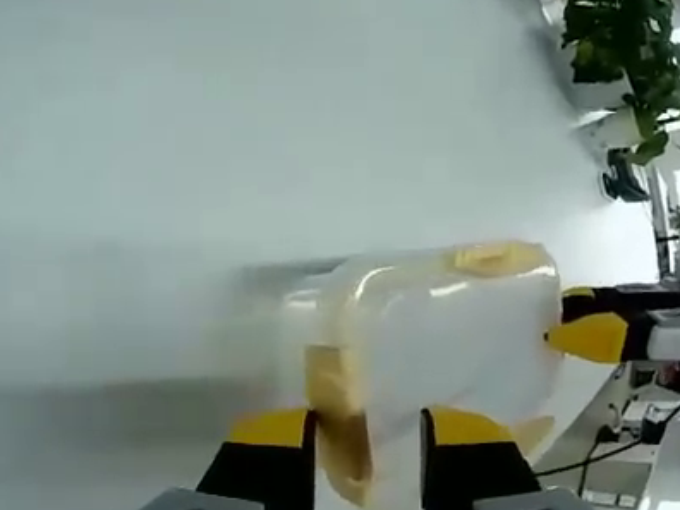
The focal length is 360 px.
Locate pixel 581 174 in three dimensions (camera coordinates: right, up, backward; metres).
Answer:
(0.376, 0.126, -0.470)

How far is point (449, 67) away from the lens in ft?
0.94

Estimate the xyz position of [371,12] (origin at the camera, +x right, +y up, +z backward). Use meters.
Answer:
(0.019, 0.190, -0.240)

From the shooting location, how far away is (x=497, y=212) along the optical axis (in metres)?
0.30

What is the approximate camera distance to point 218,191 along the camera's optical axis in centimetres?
16.6

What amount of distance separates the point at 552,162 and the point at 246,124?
0.39 meters

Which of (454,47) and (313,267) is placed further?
(454,47)

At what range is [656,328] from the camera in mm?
146

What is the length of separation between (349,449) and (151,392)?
0.295 ft

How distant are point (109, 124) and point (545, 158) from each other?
0.44 metres

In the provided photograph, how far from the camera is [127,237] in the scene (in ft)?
0.46

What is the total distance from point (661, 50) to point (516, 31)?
0.810 ft

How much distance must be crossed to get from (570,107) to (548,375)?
53.1 centimetres

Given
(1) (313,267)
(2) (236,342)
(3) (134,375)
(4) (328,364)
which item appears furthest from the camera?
(1) (313,267)

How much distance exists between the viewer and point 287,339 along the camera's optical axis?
7.04 inches

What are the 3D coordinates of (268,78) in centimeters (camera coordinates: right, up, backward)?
(-4.3, 9.9, -18.6)

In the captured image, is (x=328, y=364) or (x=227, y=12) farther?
(x=227, y=12)

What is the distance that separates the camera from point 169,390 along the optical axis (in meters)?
0.14

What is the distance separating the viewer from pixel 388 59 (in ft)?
0.80

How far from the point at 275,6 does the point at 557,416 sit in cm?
49.3

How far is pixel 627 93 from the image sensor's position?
420 millimetres

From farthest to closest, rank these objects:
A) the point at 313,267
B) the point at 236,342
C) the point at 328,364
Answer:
the point at 313,267, the point at 236,342, the point at 328,364

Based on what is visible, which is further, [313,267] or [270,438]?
[313,267]
